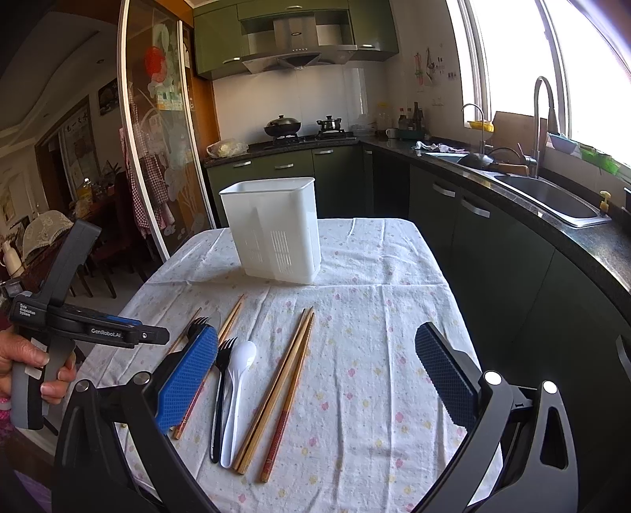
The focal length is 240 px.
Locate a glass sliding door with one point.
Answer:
(158, 158)

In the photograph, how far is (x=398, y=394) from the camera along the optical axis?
20.9 centimetres

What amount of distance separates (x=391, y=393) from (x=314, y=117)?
2.41 m

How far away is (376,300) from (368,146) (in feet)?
4.92

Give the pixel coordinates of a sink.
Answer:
[552,197]

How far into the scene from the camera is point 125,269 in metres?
2.04

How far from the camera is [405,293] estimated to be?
335mm

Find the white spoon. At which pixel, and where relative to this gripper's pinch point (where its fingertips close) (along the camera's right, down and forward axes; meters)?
(237, 391), offset (-0.085, 0.108, 0.103)

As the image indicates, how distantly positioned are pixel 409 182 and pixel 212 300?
1.00m

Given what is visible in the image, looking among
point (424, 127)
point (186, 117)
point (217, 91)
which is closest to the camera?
point (186, 117)

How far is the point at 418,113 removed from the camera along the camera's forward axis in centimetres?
153.0

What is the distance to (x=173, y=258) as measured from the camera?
0.53 meters

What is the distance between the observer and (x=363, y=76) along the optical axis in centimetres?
187.0

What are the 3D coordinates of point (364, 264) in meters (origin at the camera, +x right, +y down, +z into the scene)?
(0.089, 0.008, 0.415)

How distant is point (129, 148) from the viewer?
82.7cm

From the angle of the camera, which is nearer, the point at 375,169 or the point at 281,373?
the point at 281,373

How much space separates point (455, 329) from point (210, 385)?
1.012ft

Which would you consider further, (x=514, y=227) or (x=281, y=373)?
(x=514, y=227)

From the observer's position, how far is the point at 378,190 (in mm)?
1550

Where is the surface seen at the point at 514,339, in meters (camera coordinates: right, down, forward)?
(0.516, 0.202, 0.437)
